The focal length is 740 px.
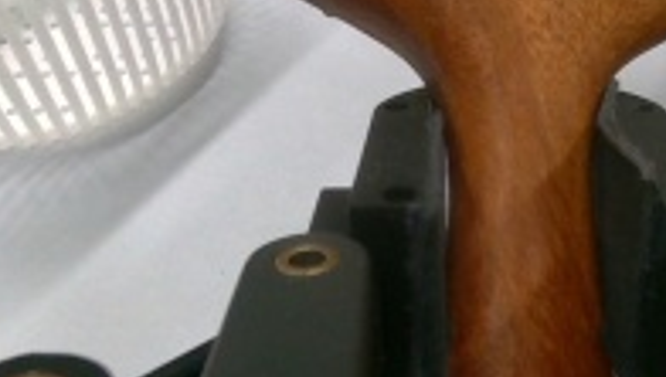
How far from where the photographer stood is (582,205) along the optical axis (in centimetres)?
9.3

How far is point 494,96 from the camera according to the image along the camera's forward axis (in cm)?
9.7

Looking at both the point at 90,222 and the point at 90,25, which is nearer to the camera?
the point at 90,25

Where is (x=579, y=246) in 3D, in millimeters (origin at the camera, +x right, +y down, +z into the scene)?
(32, 7, 91)

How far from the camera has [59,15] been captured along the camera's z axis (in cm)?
21.4

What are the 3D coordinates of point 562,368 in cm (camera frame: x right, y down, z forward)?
(2.7, 2.1, 8.4)

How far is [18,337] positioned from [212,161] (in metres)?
0.079

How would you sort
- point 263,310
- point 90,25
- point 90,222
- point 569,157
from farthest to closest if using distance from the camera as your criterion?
1. point 90,222
2. point 90,25
3. point 569,157
4. point 263,310

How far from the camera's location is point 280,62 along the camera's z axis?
286mm

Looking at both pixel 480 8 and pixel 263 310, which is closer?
pixel 263 310

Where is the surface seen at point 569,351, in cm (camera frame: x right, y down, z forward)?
(2.8, 2.0, 8.5)

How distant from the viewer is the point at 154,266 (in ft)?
0.772

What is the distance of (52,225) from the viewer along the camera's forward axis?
0.244 meters

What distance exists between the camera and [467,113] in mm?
98

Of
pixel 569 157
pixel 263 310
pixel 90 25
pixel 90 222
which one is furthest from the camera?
pixel 90 222

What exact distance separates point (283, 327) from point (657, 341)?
0.040 meters

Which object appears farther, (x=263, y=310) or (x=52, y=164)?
(x=52, y=164)

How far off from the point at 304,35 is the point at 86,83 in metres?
0.088

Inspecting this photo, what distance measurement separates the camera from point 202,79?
0.280 metres

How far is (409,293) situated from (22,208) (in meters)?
0.197

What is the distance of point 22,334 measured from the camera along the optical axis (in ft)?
0.731

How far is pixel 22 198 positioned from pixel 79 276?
3.5 cm

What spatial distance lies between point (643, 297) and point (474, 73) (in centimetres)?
3.8
